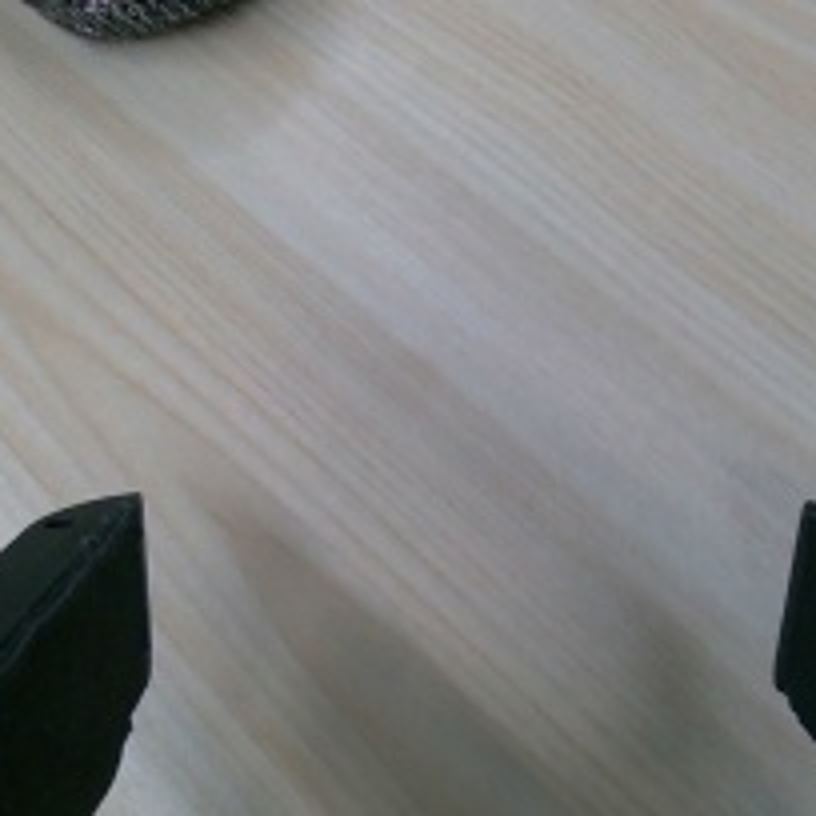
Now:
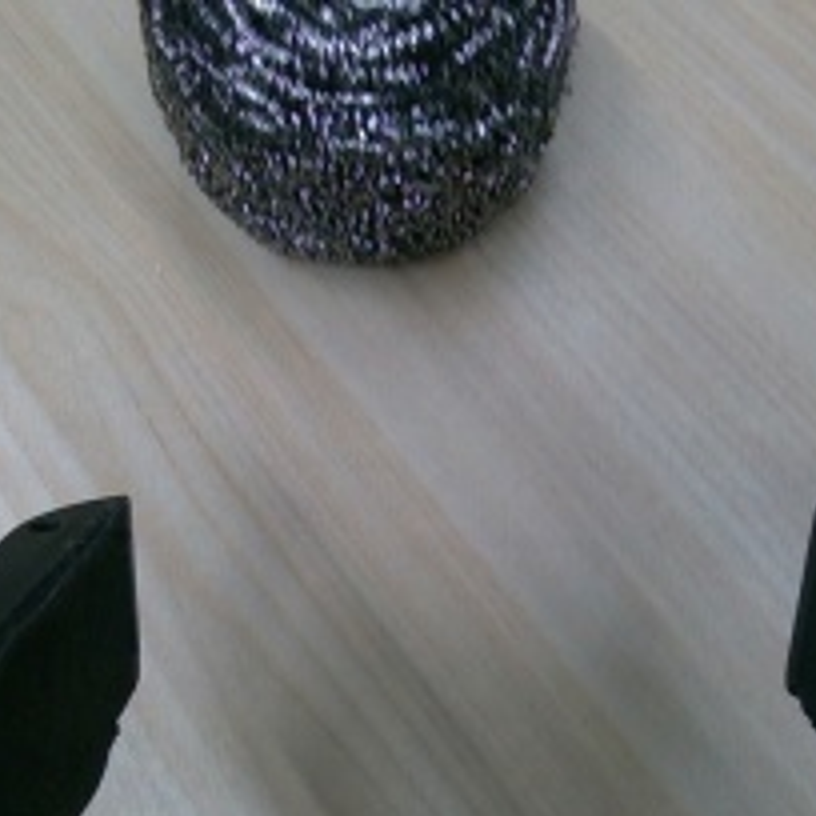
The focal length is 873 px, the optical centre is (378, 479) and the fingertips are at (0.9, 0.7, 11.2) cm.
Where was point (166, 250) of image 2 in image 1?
out of view
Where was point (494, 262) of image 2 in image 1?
[278, 17]
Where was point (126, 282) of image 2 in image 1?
out of view
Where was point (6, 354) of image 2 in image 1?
out of view
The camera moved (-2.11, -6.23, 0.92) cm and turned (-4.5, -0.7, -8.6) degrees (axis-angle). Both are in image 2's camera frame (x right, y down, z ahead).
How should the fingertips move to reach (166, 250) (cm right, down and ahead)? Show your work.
In image 1: out of view, so can't triangulate
Depth by eye ≈ 14.4 cm
Right of the camera = (x − centre x) × depth ÷ focal length = (166 − 378) × 14.4 ÷ 873 = -3.5 cm
Down from the camera = (y − centre y) × depth ÷ focal length = (250 − 479) × 14.4 ÷ 873 = -3.8 cm
Offset = (right, down, depth) − fingertips = (-3.5, -3.8, 14.4) − (0.9, 0.7, 11.2) = (-4.4, -4.5, 3.2) cm
Between the fingers? no
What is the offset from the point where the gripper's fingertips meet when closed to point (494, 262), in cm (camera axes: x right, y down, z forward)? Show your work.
In image 1: (278, 17)
Lens distortion: small
Without the rotation = (278, 17) rotated by (4.5, 0.7, 8.6) degrees = (363, -84)
Parallax in y = -84 − 262 = -346 px
Pixels from centre = -84 − 479 = -563 px
Depth = (focal length × move down − pixels from centre × move ahead) ÷ parallax = (873 × (-6.23) − (-563) × 0.92) ÷ (-346) = (-5438.79 − (-517.96)) ÷ (-346) = -4920.83 ÷ (-346) = 14.2 cm
Right of the camera = (x − centre x) × depth ÷ focal length = (494 − 378) × 14.2 ÷ 873 = 1.9 cm
Down from the camera = (y − centre y) × depth ÷ focal length = (262 − 479) × 14.2 ÷ 873 = -3.5 cm
Offset = (right, down, depth) − fingertips = (1.9, -3.5, 14.2) − (0.9, 0.7, 11.2) = (1.0, -4.2, 3.0) cm
Between the fingers? no
